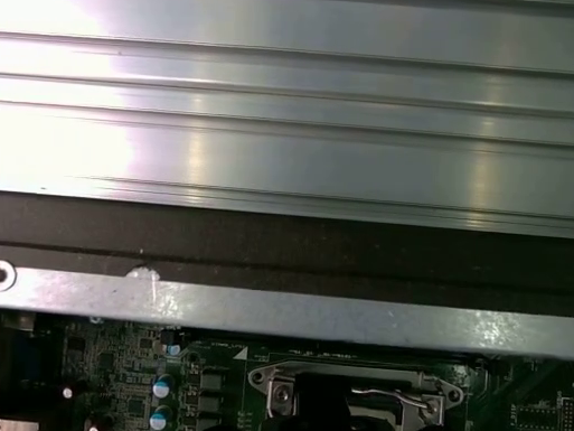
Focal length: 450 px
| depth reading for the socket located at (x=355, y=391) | 211 mm |
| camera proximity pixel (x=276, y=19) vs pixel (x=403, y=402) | pixel (x=403, y=402) |
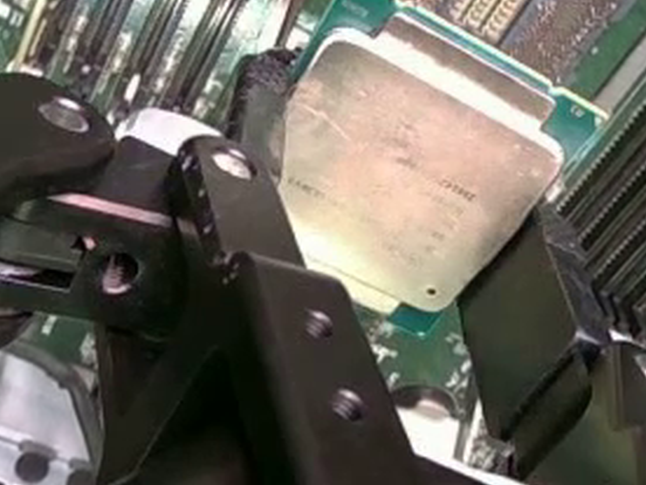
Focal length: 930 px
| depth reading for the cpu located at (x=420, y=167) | 145 mm |
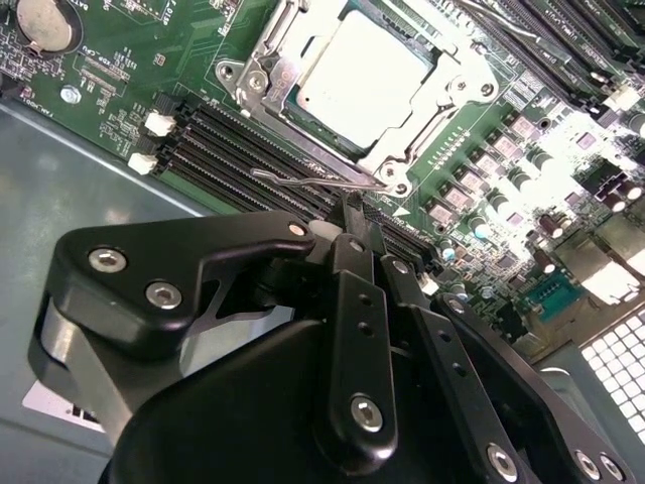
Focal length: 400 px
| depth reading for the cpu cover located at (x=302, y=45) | 153 mm |
